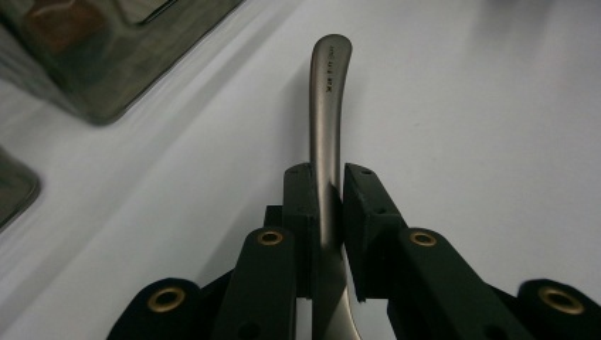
At what distance from the camera does the metal utensil handle at (328, 106) appear? Report lengths in centimeters. Roughly is fine.
Answer: 12 centimetres
I want the one farther from the camera, pixel (498, 40) or pixel (220, 224).
Answer: pixel (498, 40)
Where along the depth axis is pixel (281, 288), counting from the camera? Report lengths in centimeters. Roughly is fine.
Answer: 5 centimetres
Give the depth of pixel (17, 132) relative to the camera. Report lengths in centimeters. Roughly is fine.
Answer: 14 centimetres
Can you tell me which is farther away, pixel (386, 240) or pixel (335, 146)?
Answer: pixel (335, 146)
